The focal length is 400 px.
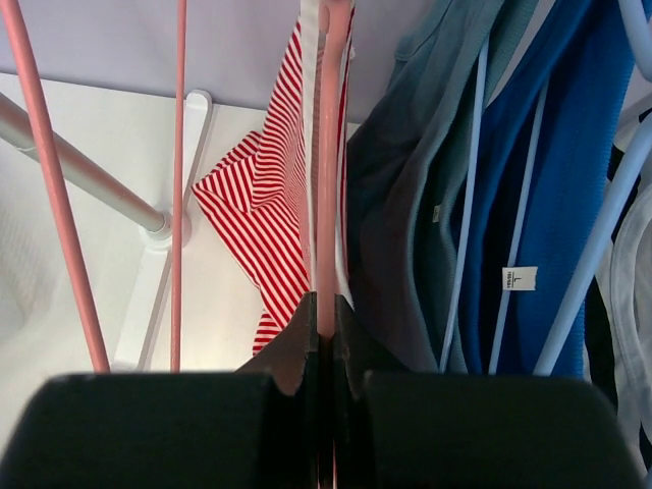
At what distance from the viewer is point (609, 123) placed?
6.29 inches

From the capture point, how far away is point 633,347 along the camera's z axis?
0.841ft

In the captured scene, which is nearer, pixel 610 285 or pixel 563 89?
pixel 563 89

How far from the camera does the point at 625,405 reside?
0.257 meters

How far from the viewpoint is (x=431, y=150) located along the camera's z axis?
0.779ft

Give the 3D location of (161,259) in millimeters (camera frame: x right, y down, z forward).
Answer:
(-202, 12, 476)

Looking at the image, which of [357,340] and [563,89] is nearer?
[357,340]

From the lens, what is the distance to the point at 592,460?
0.095ft

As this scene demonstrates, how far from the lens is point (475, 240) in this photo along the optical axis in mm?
208

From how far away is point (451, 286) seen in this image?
20.7 centimetres

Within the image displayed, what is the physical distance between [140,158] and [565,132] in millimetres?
501

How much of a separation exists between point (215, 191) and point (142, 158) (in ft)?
0.430

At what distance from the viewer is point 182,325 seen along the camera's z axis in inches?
18.82

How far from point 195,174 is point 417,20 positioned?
0.319m

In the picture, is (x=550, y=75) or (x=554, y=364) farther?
(x=550, y=75)

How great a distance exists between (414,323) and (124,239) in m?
0.415

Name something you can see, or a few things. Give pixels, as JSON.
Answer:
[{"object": "pink hanger", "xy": [327, 153]}]

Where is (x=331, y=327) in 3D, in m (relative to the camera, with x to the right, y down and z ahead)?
(0.000, 0.021, 0.106)
